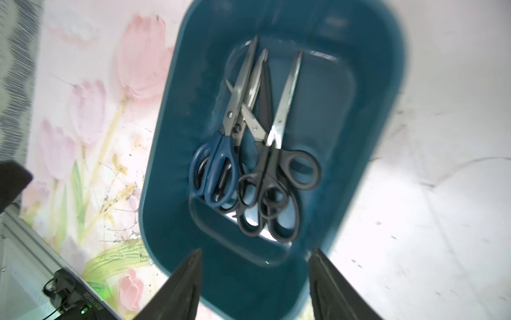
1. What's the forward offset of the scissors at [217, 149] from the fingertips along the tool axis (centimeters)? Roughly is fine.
12 cm
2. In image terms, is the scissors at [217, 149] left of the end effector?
yes
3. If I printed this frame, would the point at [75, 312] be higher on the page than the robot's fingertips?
no
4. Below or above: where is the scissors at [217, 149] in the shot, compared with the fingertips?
above
